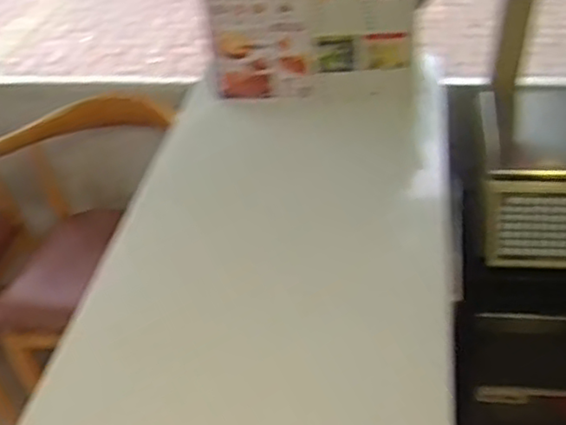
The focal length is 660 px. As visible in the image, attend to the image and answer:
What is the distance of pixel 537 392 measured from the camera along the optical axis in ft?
4.747

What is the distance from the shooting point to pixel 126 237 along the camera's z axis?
3.603 ft

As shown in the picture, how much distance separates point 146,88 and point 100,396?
2.980 ft

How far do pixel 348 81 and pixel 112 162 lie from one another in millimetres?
837

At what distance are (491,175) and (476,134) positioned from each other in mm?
263

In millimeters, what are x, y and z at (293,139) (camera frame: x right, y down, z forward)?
(24, -144, 1356)

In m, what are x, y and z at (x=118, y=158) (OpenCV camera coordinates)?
(-0.451, -0.143, 1.889)

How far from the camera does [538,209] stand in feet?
3.853

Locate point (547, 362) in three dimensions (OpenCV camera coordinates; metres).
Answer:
(0.576, 0.325, 1.374)

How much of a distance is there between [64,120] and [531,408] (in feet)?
4.241

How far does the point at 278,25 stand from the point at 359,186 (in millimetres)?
365

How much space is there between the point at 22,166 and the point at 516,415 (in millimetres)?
1459

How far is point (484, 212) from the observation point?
1.224 metres

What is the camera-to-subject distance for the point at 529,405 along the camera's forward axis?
1.463 m

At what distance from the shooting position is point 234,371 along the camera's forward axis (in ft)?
3.346

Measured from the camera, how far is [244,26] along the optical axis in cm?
140.7

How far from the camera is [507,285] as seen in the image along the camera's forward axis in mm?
1262

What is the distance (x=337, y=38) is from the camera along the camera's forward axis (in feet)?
4.465
